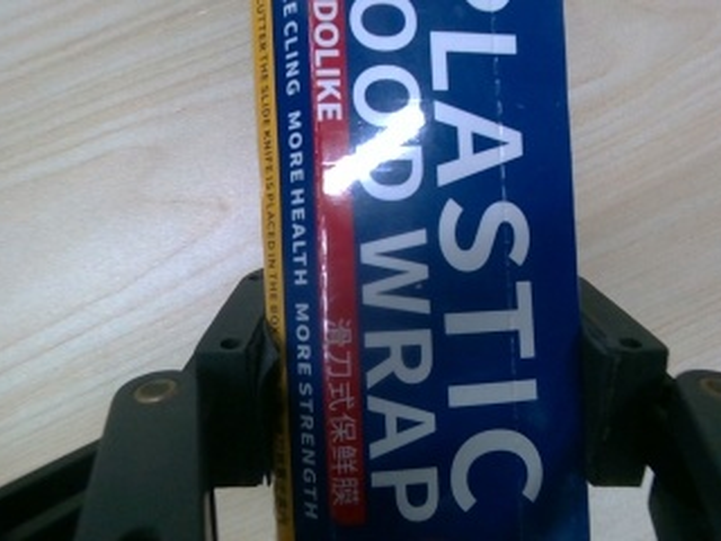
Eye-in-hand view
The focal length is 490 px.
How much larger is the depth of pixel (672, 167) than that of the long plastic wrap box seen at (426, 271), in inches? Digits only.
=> 2.4
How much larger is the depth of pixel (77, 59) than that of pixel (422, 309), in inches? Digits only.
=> 2.2
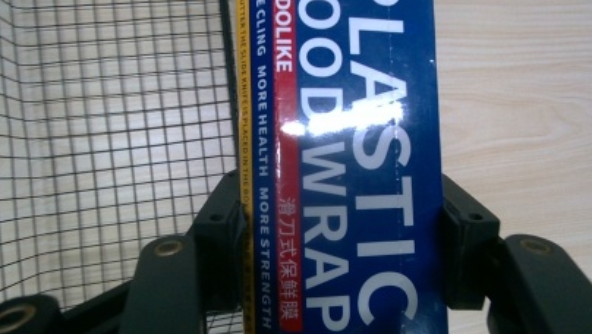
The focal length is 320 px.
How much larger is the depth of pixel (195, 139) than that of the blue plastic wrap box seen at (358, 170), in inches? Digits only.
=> 6.2
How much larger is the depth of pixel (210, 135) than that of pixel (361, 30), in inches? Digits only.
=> 6.2
